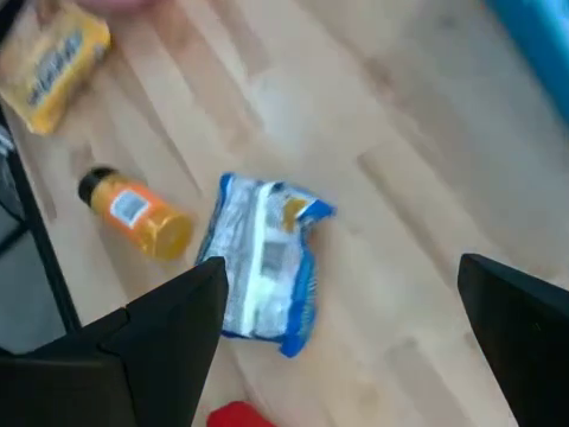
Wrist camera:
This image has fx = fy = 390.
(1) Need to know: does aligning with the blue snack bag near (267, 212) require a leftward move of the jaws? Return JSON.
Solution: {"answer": true}
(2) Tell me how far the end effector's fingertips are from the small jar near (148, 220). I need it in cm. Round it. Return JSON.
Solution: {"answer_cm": 26}
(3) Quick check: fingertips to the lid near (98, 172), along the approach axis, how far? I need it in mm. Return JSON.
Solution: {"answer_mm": 253}
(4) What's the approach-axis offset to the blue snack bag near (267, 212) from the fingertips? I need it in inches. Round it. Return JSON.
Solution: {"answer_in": 7}
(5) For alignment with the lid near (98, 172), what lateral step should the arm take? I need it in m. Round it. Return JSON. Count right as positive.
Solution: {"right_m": -0.21}
